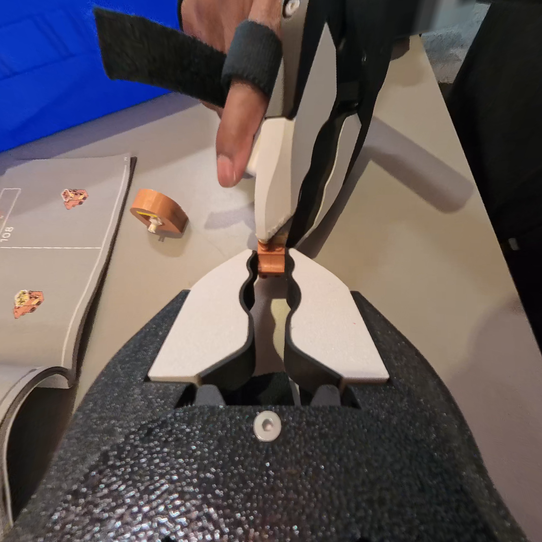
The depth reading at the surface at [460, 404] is 135 millimeters.
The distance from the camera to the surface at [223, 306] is 86 millimeters.
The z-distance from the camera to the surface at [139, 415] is 54 millimeters.
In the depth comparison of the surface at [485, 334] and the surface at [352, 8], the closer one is the surface at [352, 8].
